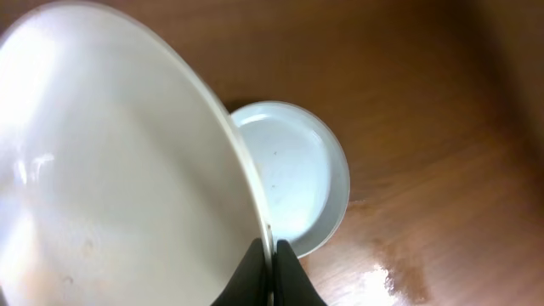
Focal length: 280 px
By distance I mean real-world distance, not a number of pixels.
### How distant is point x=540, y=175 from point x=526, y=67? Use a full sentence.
The 3D distance between point x=526, y=67 and point x=540, y=175 comes to 8.0 inches.

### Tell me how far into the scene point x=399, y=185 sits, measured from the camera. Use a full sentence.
Point x=399, y=185 appears at a camera distance of 15.7 inches.

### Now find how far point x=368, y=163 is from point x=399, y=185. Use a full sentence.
The distance separating point x=399, y=185 and point x=368, y=163 is roughly 2.3 inches.

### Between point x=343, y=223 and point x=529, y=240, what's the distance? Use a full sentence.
A straight line from point x=343, y=223 to point x=529, y=240 would be 13.6 inches long.

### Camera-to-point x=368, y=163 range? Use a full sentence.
The distance between the lens and point x=368, y=163 is 15.4 inches.

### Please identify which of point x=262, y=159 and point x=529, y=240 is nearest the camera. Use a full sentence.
Checking point x=262, y=159 against point x=529, y=240, the one with less depth is point x=262, y=159.

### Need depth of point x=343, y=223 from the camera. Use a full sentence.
Point x=343, y=223 sits 14.3 inches from the camera.

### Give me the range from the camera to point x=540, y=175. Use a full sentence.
The picture puts point x=540, y=175 at a depth of 19.2 inches.

